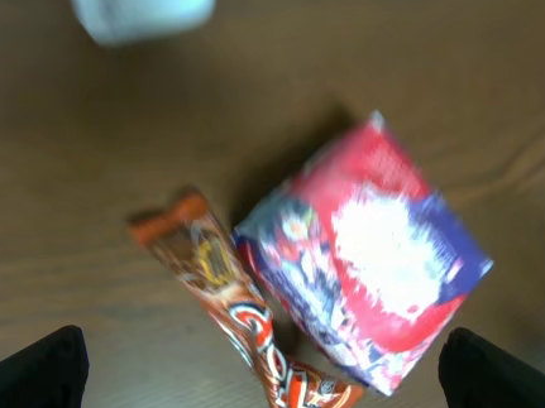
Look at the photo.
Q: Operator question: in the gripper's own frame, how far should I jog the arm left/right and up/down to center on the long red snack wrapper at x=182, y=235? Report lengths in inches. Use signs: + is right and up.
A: -1.9, -2.1
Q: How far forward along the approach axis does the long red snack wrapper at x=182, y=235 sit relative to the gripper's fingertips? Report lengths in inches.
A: 5.7
